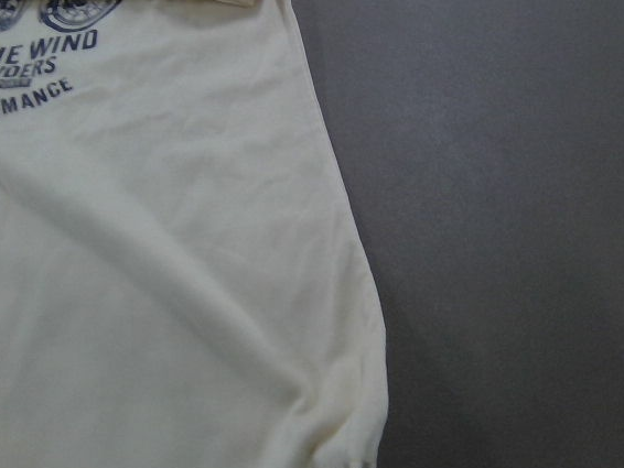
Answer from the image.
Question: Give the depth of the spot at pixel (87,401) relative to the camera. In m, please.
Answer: ~0.199 m.

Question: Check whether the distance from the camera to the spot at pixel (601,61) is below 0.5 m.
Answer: Yep.

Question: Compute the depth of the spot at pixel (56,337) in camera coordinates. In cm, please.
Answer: ~21.3 cm.

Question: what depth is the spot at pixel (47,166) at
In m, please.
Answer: ~0.251 m.

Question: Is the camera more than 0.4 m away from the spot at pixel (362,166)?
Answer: Nope.

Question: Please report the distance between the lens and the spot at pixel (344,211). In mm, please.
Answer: ~226 mm.

